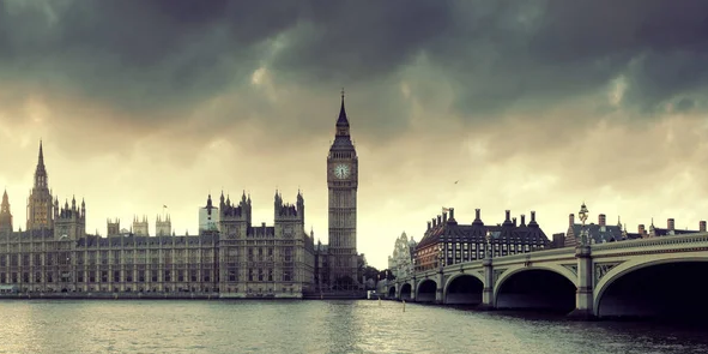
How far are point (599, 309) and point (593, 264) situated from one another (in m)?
4.08

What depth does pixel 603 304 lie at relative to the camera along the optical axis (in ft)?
261

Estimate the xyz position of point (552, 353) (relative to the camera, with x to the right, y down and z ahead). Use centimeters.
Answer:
(1288, 1140, 5928)

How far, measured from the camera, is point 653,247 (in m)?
66.6

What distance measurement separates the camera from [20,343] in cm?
7054

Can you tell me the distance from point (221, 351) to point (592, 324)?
31.8m

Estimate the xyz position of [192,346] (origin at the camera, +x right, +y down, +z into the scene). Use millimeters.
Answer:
(-12068, 12601, 68297)

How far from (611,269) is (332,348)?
2459cm

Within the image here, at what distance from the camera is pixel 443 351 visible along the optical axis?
63.6 m

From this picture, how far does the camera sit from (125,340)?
73.7 meters

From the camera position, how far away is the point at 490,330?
79437 millimetres

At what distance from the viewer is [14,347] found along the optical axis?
6748 cm

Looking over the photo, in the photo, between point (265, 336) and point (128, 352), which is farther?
point (265, 336)

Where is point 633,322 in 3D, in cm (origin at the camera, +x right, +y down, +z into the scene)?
(2424, 1258, 7951)

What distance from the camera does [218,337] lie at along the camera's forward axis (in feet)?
247

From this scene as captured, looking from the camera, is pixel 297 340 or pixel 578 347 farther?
pixel 297 340

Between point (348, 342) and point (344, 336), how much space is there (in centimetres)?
616

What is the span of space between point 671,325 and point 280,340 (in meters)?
32.5

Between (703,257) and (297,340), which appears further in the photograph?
(297,340)

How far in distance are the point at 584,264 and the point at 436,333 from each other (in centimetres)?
1402

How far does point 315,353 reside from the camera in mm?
62522
